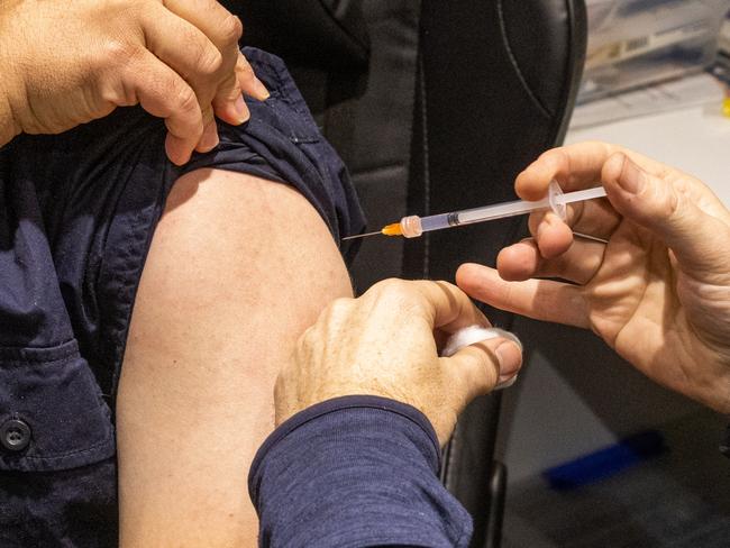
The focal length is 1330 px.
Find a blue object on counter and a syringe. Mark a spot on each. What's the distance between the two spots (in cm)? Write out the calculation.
Blue object on counter: at (607, 462), depth: about 117.3 cm
Syringe: at (486, 212), depth: about 79.8 cm
Offset in the image plane: about 24.7 cm
Depth offset = 117.3 - 79.8 = 37.5 cm
Total distance = sqrt(offset in the image plane^2 + depth offset^2) = sqrt(24.7^2 + 37.5^2) = 44.9 cm
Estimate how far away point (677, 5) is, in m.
1.135
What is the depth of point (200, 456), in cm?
75.5
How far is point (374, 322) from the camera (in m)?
0.740
